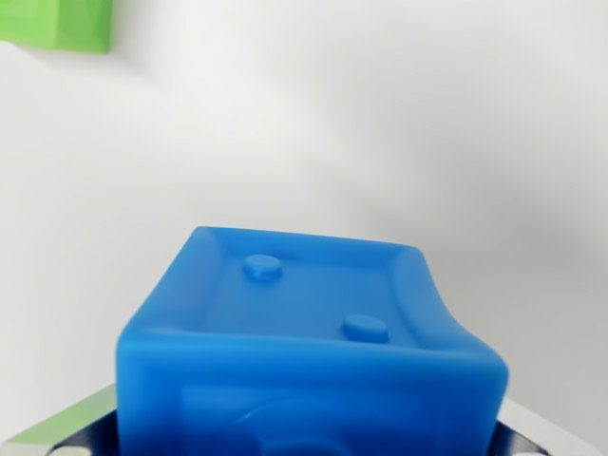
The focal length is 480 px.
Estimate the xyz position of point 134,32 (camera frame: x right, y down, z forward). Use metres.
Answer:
(-0.082, -0.091, 0.224)

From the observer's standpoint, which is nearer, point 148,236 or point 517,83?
point 517,83

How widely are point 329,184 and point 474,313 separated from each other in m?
0.11

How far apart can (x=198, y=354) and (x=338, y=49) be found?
0.625 ft

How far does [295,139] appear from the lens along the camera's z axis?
0.779 ft

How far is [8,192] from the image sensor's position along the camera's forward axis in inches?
9.63

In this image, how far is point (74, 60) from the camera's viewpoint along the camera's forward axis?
227 mm

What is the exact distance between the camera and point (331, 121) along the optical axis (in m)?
0.23

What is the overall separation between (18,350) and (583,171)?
31.6 centimetres

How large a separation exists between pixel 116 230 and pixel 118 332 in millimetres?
59

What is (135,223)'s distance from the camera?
0.25m

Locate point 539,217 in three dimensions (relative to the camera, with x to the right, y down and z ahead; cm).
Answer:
(11.7, -0.6, 25.0)

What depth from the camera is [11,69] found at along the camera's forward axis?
228 millimetres

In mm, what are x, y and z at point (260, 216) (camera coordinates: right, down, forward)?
(-26, -7, 248)

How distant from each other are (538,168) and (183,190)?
0.18 metres

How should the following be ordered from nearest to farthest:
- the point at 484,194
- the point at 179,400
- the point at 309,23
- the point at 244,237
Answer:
1. the point at 179,400
2. the point at 244,237
3. the point at 309,23
4. the point at 484,194

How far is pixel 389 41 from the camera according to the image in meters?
0.23

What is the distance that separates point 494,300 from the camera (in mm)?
263

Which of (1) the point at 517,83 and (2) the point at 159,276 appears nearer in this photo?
(1) the point at 517,83

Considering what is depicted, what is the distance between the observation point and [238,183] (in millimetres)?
244

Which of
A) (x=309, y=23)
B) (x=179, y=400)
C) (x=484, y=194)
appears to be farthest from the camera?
(x=484, y=194)

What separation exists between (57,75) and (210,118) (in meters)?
0.07
